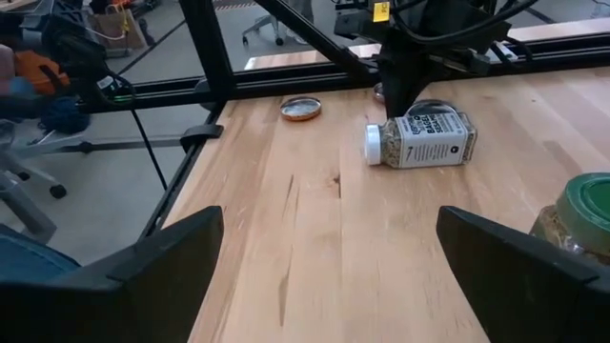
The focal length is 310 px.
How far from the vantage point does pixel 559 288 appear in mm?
62

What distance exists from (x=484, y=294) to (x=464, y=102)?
39.2 centimetres

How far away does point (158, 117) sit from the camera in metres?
2.14

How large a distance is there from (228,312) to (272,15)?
1.249 ft

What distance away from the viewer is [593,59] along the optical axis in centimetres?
43.6

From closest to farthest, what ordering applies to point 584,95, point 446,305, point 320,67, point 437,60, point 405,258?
point 446,305 → point 405,258 → point 437,60 → point 584,95 → point 320,67

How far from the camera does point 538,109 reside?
0.38 meters

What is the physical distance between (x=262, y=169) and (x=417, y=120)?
0.18 m

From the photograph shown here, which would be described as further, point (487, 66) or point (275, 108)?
point (275, 108)

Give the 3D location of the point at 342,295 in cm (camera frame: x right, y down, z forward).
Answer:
(3.0, 9.7, 23.8)

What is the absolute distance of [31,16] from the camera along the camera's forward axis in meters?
0.46

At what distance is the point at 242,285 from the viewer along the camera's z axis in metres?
0.26

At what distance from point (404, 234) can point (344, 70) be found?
0.29m

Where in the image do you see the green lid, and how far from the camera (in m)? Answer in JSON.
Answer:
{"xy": [589, 205], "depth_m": 0.144}

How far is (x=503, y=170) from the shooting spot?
0.31 metres

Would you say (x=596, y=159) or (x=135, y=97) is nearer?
(x=596, y=159)

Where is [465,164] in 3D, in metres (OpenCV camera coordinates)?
(0.172, -0.006, 0.326)

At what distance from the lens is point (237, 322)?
0.23 metres
